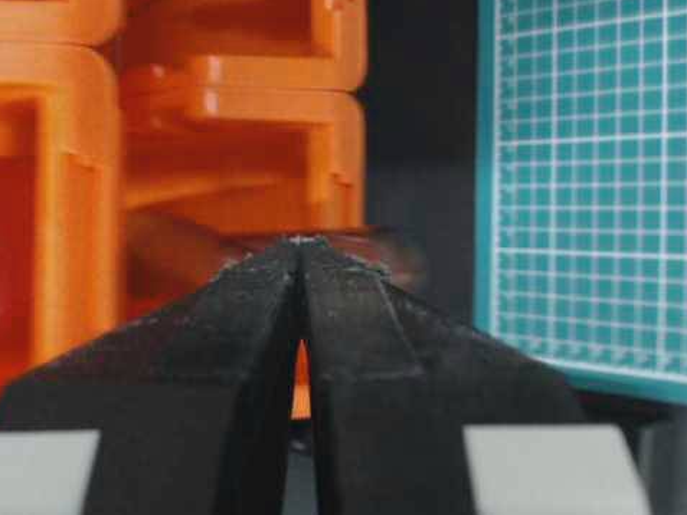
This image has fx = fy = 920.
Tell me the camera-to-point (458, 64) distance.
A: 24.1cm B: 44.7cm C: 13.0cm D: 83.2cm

B

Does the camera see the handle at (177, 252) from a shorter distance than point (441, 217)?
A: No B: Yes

B

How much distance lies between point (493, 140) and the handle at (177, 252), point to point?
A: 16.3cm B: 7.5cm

A

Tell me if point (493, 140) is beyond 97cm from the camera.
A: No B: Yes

A

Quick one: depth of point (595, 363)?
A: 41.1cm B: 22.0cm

A

